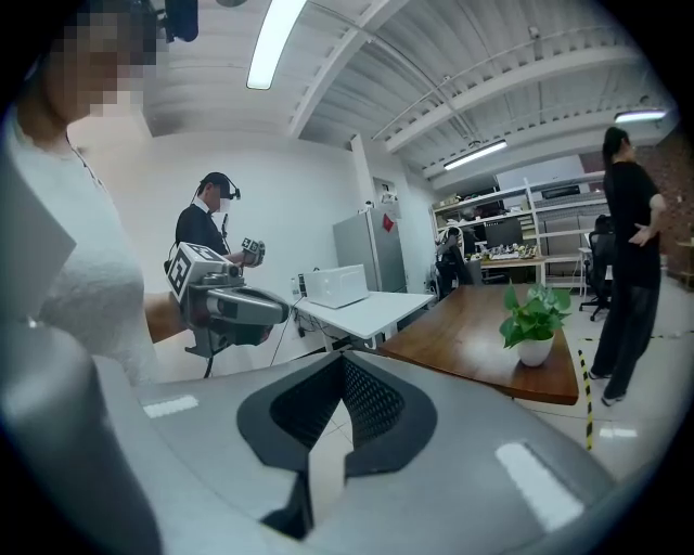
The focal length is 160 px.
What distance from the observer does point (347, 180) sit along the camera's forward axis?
2119 mm

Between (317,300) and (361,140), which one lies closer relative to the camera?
(317,300)

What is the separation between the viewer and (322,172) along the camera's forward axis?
6.301 ft

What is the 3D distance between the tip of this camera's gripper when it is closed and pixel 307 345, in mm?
1800

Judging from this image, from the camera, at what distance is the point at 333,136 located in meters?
2.030

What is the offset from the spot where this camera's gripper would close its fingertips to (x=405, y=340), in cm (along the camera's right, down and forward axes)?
(24.8, 20.4, 48.1)

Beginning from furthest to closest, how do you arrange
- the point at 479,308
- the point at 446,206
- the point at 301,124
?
the point at 446,206 → the point at 301,124 → the point at 479,308

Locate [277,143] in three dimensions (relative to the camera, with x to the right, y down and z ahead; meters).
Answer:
(-0.785, -1.575, 1.609)

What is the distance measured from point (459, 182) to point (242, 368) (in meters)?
5.016

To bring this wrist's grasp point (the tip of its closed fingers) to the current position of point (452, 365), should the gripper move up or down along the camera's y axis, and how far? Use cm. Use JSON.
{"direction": "down", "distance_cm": 20.7}

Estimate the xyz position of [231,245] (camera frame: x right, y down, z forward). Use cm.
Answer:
(-103.0, -26.8, 136.1)

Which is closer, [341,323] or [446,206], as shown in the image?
[341,323]

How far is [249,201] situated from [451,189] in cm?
428.6

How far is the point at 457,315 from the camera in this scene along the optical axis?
676 mm

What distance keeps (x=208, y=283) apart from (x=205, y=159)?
78.11 inches

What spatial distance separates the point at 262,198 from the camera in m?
1.530

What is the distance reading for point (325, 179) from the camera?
6.359 feet

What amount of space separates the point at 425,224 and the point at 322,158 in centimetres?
237.2

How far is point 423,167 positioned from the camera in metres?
3.189

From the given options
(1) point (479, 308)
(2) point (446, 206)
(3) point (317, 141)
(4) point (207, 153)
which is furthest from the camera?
(2) point (446, 206)

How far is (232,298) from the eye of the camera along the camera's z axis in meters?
0.172

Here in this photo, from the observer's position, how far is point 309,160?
1.826m

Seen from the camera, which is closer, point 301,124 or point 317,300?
point 317,300

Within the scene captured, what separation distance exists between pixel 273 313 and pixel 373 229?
1417 mm

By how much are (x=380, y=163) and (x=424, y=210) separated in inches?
61.38

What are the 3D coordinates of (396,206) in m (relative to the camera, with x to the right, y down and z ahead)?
(0.816, -1.027, 2.333)

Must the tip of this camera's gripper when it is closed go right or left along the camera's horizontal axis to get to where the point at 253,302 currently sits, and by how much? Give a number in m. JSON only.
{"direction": "left", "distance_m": 0.096}
